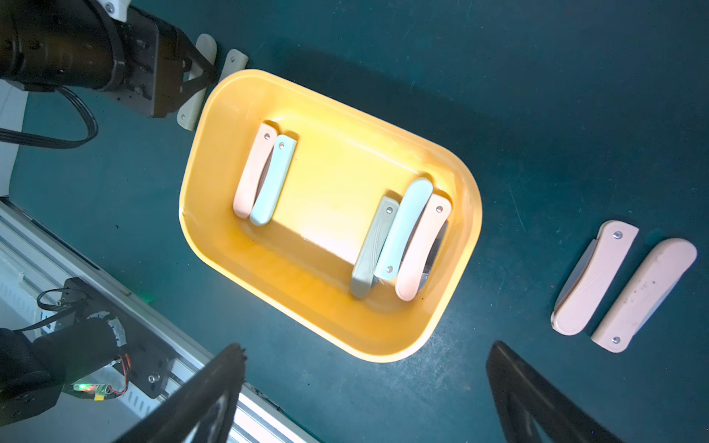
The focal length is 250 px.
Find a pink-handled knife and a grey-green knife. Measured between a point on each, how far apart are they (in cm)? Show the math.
Pink-handled knife: at (253, 176), depth ~ 27.1 cm
Grey-green knife: at (373, 249), depth ~ 24.8 cm
Difference in the image plane ~ 14.7 cm
Depth difference = 27.1 - 24.8 = 2.3 cm
Straight-line distance = sqrt(difference in the image plane**2 + depth difference**2) = sqrt(14.7**2 + 2.3**2) = 14.9 cm
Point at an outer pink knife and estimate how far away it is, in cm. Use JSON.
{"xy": [593, 281], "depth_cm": 20.7}
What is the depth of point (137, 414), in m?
0.352
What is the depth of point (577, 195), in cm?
21.2
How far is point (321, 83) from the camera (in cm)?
26.1
